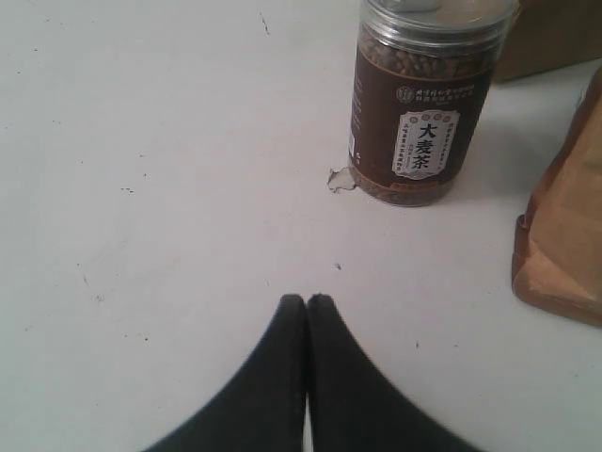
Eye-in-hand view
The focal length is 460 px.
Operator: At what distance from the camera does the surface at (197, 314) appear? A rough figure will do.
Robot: From where the picture was taken, the surface at (197, 314) is about 25 cm away.
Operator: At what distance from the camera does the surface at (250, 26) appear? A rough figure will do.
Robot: From where the picture was taken, the surface at (250, 26) is about 45 cm away.
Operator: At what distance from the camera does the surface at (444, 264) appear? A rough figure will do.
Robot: From where the picture was taken, the surface at (444, 264) is about 27 cm away.
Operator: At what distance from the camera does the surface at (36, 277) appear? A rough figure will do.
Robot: From where the picture was taken, the surface at (36, 277) is about 26 cm away.
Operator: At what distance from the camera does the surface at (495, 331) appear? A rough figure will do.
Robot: From where the picture was taken, the surface at (495, 331) is about 24 cm away.
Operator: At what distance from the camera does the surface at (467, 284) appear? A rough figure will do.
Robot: From where the picture was taken, the surface at (467, 284) is about 26 cm away.
